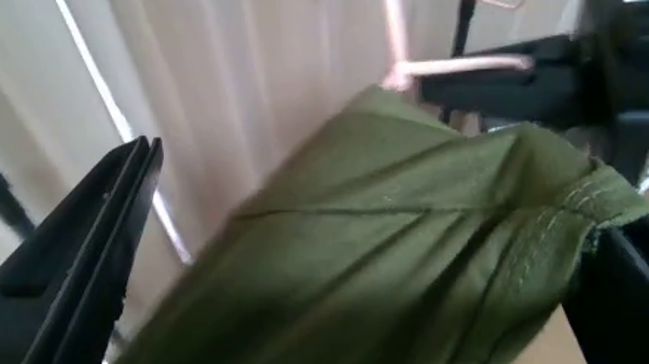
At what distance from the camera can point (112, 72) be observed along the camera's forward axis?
70.6 cm

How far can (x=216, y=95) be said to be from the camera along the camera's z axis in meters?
0.861

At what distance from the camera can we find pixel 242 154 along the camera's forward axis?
988 millimetres

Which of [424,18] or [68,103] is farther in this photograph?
[424,18]

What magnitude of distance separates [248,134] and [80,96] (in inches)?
13.03

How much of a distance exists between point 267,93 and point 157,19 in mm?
275

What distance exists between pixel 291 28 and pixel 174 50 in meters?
0.217

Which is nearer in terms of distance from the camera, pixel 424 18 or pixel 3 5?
pixel 3 5

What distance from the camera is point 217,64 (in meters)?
0.817

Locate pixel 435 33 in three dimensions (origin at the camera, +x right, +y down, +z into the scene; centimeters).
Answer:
(25.6, -34.3, 111.2)

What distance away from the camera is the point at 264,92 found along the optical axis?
3.097ft

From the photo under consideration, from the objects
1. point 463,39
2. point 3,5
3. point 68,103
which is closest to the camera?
point 3,5

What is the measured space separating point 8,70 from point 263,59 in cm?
41.5

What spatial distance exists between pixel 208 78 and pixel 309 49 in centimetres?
20.6

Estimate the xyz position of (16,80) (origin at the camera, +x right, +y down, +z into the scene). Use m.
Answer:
(-0.452, -0.150, 0.679)

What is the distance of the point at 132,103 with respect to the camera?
0.755 m

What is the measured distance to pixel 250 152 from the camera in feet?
3.267

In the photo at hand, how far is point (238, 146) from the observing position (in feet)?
3.168

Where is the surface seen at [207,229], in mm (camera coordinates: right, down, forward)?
(-265, 107, 1081)

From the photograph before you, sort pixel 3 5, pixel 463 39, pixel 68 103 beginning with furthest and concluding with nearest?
pixel 463 39 → pixel 68 103 → pixel 3 5

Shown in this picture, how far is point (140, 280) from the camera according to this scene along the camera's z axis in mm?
1085

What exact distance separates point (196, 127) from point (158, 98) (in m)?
0.114
